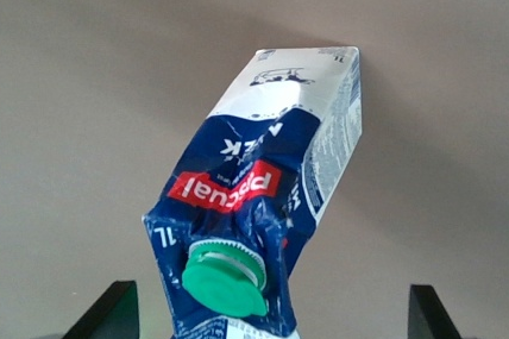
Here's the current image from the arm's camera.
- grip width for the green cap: 3 cm
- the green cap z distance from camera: 16 cm
